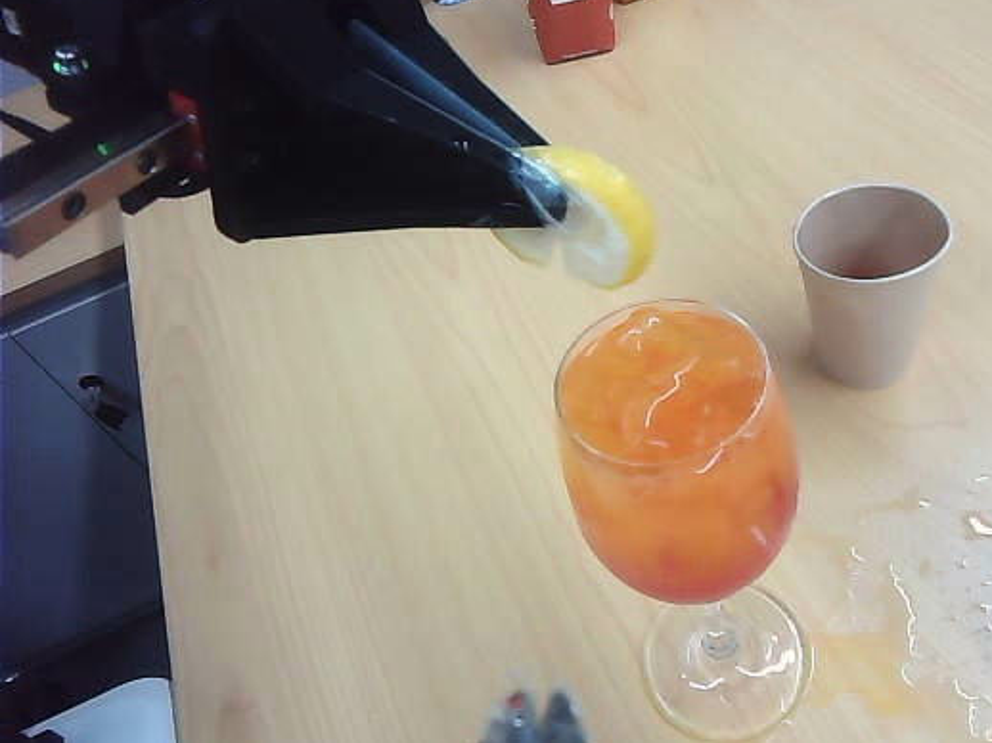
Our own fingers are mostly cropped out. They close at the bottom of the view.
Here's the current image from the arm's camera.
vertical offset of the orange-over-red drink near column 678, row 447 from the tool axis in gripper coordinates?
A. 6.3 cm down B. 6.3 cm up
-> A. 6.3 cm down
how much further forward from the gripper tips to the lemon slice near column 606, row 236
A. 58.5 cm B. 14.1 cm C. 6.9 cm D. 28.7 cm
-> B. 14.1 cm
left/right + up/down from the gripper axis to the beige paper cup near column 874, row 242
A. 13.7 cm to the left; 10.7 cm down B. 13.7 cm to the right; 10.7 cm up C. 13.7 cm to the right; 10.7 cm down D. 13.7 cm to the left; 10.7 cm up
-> C. 13.7 cm to the right; 10.7 cm down
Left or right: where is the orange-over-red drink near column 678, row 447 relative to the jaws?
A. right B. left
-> A. right
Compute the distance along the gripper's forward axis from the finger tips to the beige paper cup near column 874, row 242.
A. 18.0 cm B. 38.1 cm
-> B. 38.1 cm
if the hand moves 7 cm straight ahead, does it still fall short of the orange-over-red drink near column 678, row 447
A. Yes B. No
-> A. Yes
